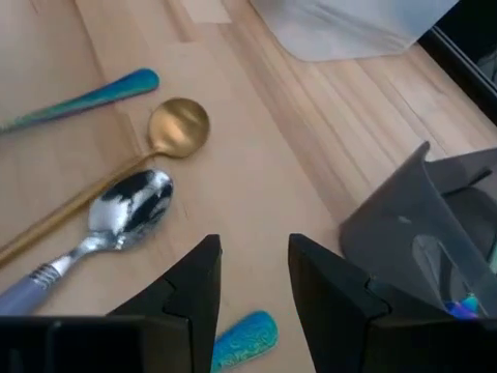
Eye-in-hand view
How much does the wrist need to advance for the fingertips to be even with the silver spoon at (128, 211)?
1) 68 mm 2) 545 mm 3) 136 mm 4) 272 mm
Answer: 1
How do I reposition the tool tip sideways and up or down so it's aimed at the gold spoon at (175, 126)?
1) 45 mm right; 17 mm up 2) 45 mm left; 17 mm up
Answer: 2
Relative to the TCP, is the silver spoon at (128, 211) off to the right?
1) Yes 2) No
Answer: 2
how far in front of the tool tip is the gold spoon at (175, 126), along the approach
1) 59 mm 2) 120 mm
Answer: 2
